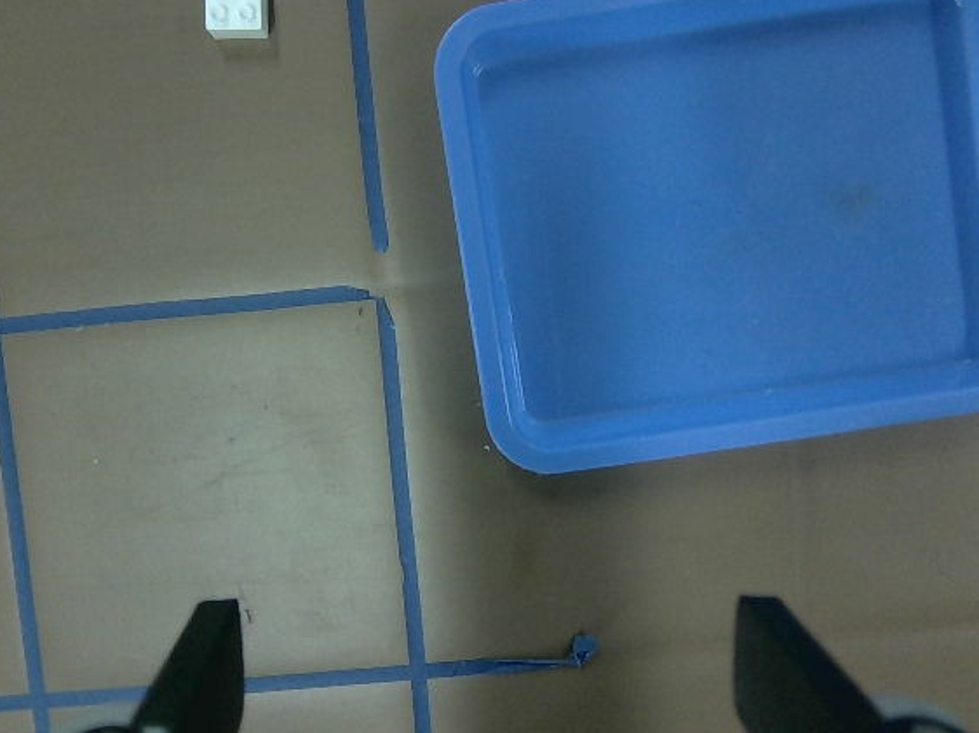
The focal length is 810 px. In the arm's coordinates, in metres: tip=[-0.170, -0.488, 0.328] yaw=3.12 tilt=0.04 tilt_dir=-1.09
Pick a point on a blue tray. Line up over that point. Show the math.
Blue tray: at (713, 168)
Where the gripper would land: (461, 373)
Offset right in the picture ≈ 0.151 m
Offset up in the picture ≈ 0.123 m
Picture right, in the arm's axes = (cos(yaw), sin(yaw)) = (cos(3.12), sin(3.12)) = (-1.000, 0.022)
Picture up, in the arm's axes = (-sin(yaw), cos(yaw)) = (-0.022, -1.000)
Move = offset right × picture right + offset up × picture up = 0.151 × (-1.000, 0.022) + 0.123 × (-0.022, -1.000) = (-0.154, -0.120) m
Target = tip + move = (-0.170, -0.488) + (-0.154, -0.120) = (-0.324, -0.608) m
Distance to move = √((-0.154)² + (-0.120)²) = 0.195 m
Lined up to begin with (within 0.02 m)? 0.195 ≥ 0.02, so no
